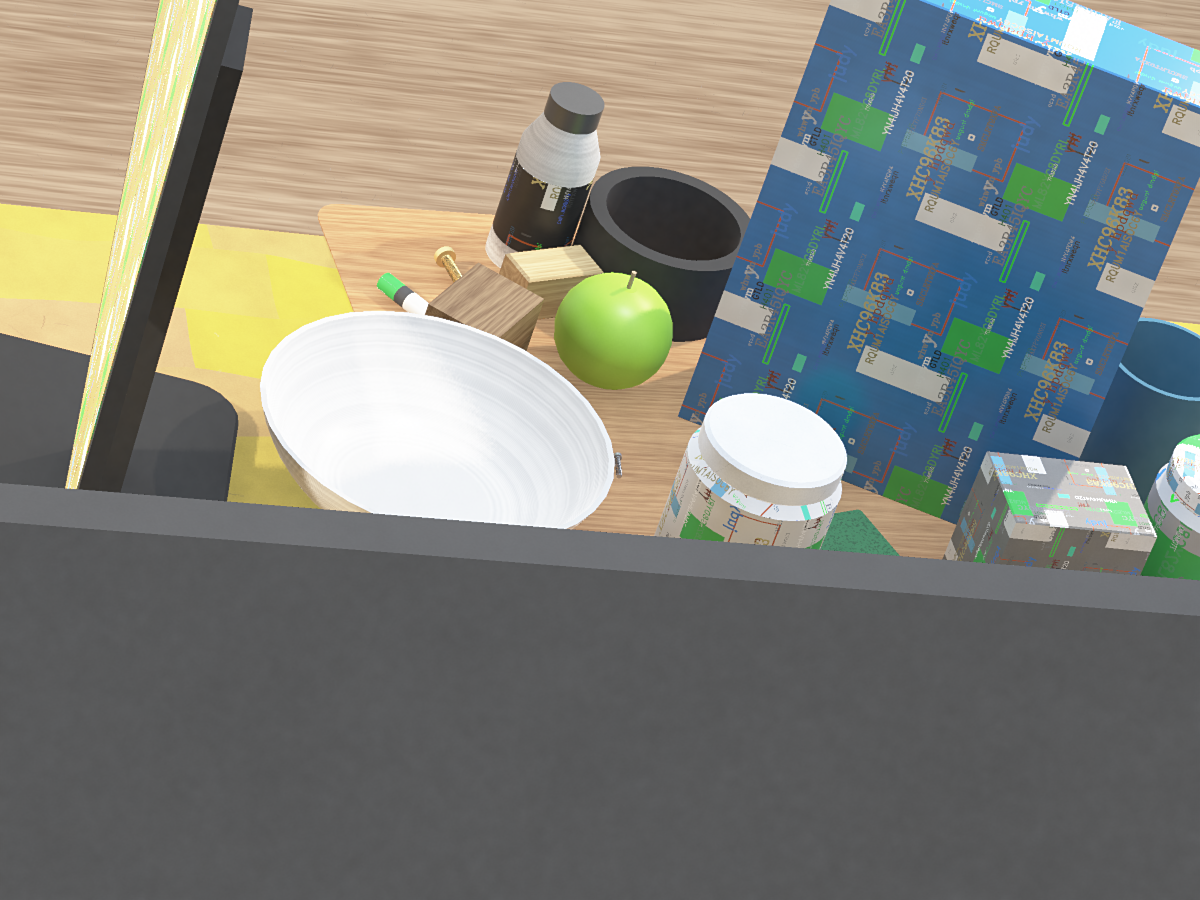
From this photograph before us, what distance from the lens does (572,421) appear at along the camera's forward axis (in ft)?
8.441

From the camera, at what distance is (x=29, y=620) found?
1.647 meters

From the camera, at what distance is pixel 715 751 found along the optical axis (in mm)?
1756

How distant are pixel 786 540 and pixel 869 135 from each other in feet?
0.749

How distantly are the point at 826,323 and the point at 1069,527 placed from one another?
172 millimetres

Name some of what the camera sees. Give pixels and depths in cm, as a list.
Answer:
- cup [1149,403]: 267.7 cm
- battery [401,294]: 267.5 cm

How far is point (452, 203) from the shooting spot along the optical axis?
4225 mm

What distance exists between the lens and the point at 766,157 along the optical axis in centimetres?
442.5

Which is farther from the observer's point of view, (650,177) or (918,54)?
(650,177)

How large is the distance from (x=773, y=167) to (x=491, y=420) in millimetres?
193

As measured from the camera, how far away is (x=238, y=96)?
4.262 metres

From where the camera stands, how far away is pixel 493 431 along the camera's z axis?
8.492ft

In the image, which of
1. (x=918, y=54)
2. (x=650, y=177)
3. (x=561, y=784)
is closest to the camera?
(x=561, y=784)

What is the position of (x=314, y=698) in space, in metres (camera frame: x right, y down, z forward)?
(-0.096, 0.083, 1.698)

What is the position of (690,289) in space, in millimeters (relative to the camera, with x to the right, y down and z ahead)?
(48, -86, 2708)

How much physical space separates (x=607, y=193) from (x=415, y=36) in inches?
67.12

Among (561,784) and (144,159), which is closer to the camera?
(561,784)

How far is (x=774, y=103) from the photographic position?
4501 millimetres
